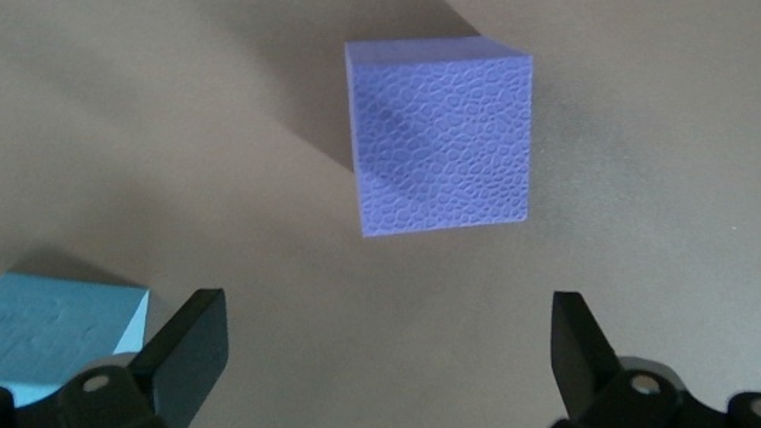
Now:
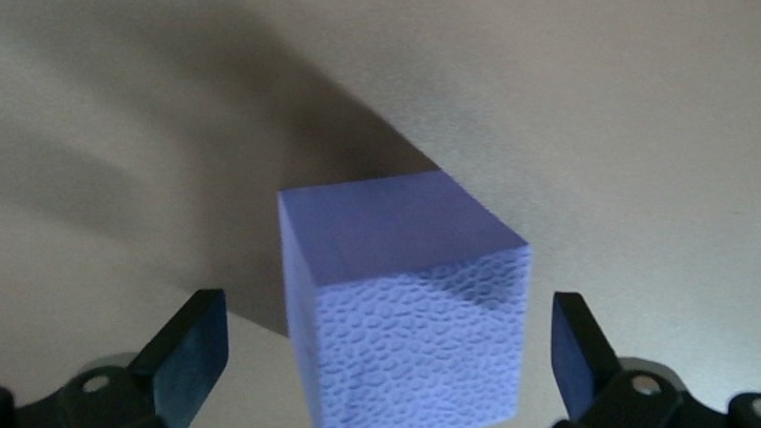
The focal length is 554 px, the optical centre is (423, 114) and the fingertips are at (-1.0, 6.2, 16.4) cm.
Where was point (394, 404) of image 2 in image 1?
[417, 182]
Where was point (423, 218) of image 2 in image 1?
[452, 49]
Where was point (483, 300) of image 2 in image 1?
[491, 100]
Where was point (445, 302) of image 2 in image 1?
[458, 97]
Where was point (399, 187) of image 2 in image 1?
[442, 40]
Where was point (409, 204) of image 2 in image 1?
[444, 45]
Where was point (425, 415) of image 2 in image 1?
[444, 199]
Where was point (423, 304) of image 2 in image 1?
[439, 95]
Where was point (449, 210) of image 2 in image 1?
[476, 45]
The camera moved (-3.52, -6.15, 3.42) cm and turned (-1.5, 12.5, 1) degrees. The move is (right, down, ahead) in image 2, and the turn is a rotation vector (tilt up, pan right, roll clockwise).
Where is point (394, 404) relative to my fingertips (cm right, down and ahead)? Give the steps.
In image 1: (417, 182)
Lens distortion: small
Corrected for the turn = (417, 182) rotated by (1.5, -12.5, -1) degrees = (295, 170)
Shift in y = 170 - 404 = -234 px
Pixels from centre = 170 - 114 = 56 px
Depth = (focal length * move down - pixels from centre * move ahead) / shift = (554 * (-6.15) - 56 * 3.42) / (-234) = (-3407.1 - 191.52) / (-234) = -3598.62 / (-234) = 15.4 cm
Right of the camera = (x - centre x) * depth / focal length = (394 - 423) * 15.4 / 554 = -0.8 cm
Down from the camera = (y - centre y) * depth / focal length = (404 - 114) * 15.4 / 554 = 8.1 cm
From the fingertips = (right, down, depth) - fingertips = (-0.8, 8.1, 15.4) - (-1.0, 6.2, 16.4) = (0.2, 1.9, -1.0) cm
Between the fingers? no
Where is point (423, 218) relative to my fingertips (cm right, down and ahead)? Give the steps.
In image 1: (452, 49)
Lens distortion: small
Corrected for the turn = (452, 49) rotated by (1.5, -12.5, -1) degrees = (329, 34)
Shift in y = 34 - 218 = -184 px
Pixels from centre = 34 - 114 = -80 px
Depth = (focal length * move down - pixels from centre * move ahead) / shift = (554 * (-6.15) - (-80) * 3.42) / (-184) = (-3407.1 - (-273.6)) / (-184) = -3133.5 / (-184) = 17.0 cm
Right of the camera = (x - centre x) * depth / focal length = (423 - 423) * 17.0 / 554 = 0.0 cm
Down from the camera = (y - centre y) * depth / focal length = (218 - 114) * 17.0 / 554 = 3.2 cm
From the fingertips = (right, down, depth) - fingertips = (0.0, 3.2, 17.0) - (-1.0, 6.2, 16.4) = (1.0, -3.0, 0.6) cm
Between the fingers? no
